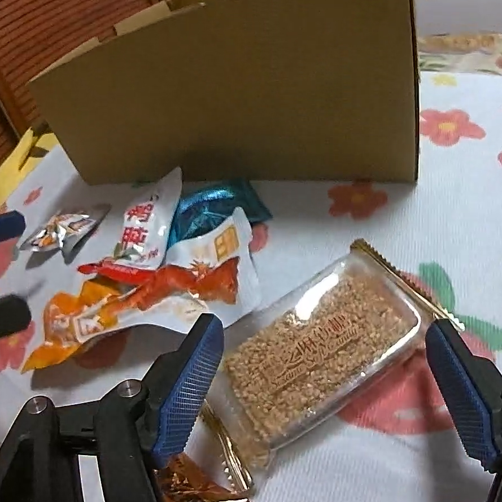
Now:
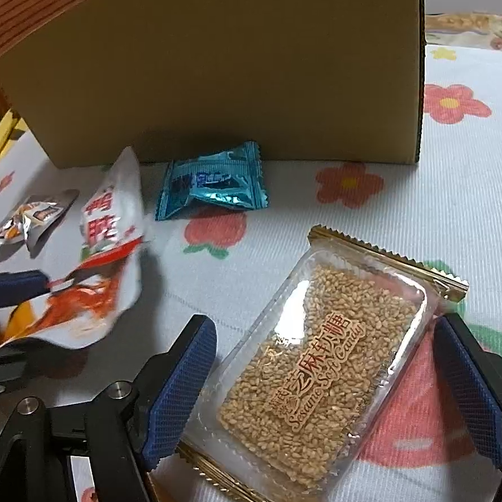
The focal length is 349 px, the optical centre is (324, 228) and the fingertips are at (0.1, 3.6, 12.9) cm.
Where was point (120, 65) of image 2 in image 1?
[153, 94]
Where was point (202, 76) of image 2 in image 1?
[227, 106]
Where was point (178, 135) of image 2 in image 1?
[203, 157]
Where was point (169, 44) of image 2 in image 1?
[197, 78]
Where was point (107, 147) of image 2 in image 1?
[137, 166]
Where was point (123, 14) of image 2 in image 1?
[156, 51]
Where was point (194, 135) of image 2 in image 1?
[218, 157]
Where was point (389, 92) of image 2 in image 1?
[390, 122]
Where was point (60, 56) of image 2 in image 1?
[96, 83]
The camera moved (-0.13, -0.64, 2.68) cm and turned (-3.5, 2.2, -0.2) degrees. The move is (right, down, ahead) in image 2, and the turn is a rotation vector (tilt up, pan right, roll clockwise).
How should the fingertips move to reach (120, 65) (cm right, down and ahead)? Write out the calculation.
Same point in image 1: (153, 94)
Lens distortion: too large to triangulate
Depth ≈ 15.0 cm
Right of the camera ≈ -11.1 cm
Down from the camera ≈ -8.9 cm
Offset = (right, down, depth) - fingertips = (-11.1, -8.9, 15.0) - (0.1, 3.6, 12.9) = (-11.2, -12.5, 2.1) cm
Between the fingers? no
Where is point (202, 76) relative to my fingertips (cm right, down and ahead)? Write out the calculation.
Same point in image 1: (227, 106)
Lens distortion: too large to triangulate
Depth ≈ 15.3 cm
Right of the camera ≈ -6.0 cm
Down from the camera ≈ -7.5 cm
Offset = (right, down, depth) - fingertips = (-6.0, -7.5, 15.3) - (0.1, 3.6, 12.9) = (-6.1, -11.1, 2.4) cm
Between the fingers? no
